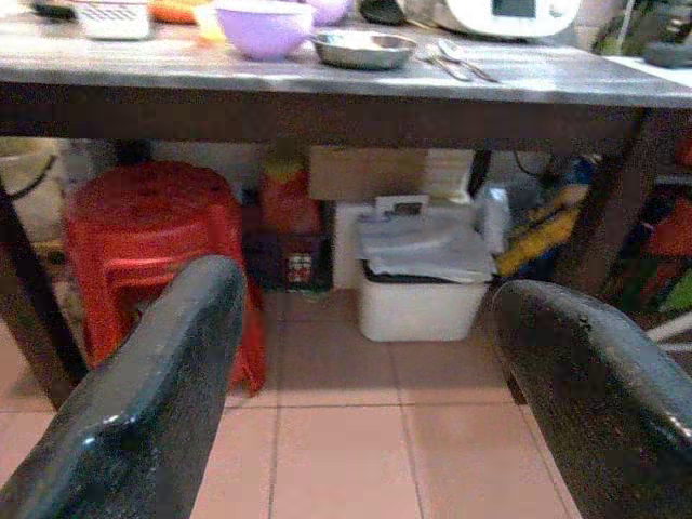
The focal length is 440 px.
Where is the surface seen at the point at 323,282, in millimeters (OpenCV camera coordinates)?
(-72, 66, 1337)

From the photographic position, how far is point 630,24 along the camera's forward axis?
1.013m

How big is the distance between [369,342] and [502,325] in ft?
3.550

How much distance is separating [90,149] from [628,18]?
4.333 ft

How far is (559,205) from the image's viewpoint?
106.4 cm

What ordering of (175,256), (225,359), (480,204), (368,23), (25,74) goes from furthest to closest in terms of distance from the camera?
(480,204)
(368,23)
(175,256)
(25,74)
(225,359)

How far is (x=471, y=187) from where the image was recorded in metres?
1.301

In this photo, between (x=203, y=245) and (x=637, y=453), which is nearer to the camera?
(x=637, y=453)

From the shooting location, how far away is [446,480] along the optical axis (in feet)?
2.888

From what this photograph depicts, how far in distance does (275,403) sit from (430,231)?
1.826 feet

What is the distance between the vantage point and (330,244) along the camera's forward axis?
1.285 meters

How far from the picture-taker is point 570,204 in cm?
103.9

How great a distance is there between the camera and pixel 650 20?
0.954 metres

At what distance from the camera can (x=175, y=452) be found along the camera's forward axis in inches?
2.56

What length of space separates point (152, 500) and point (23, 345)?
3.326ft

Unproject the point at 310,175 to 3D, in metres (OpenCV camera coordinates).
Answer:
(-0.095, -0.220, 1.135)

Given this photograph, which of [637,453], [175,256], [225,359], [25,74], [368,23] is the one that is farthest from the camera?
[368,23]

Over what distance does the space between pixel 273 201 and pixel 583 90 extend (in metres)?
0.821

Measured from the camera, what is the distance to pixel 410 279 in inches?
41.40

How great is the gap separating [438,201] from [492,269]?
267 millimetres

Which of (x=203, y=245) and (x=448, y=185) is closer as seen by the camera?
(x=203, y=245)

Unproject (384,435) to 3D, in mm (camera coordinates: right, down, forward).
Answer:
(80, 376, 950)

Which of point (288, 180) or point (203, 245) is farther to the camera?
point (288, 180)
